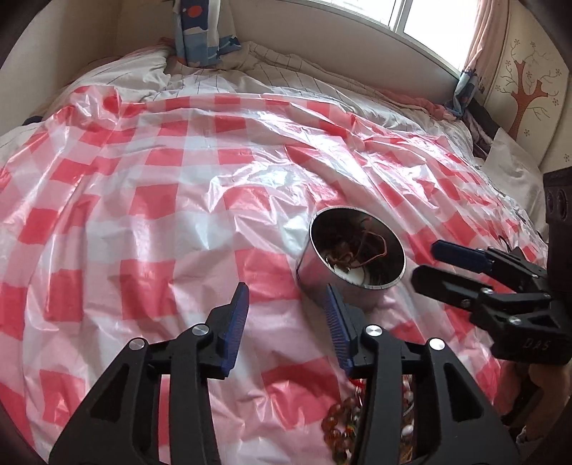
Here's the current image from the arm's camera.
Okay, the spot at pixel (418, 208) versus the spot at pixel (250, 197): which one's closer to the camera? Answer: The spot at pixel (250, 197).
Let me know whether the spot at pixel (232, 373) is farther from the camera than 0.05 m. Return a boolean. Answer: True
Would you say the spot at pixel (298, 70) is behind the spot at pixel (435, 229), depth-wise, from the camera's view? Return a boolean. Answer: True
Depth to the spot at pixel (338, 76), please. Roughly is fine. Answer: 0.80 m.
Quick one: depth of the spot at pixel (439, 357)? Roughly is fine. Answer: 0.06 m.
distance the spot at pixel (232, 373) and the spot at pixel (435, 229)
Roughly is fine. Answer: 0.33 m.
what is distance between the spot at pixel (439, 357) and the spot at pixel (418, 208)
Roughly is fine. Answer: 0.31 m.
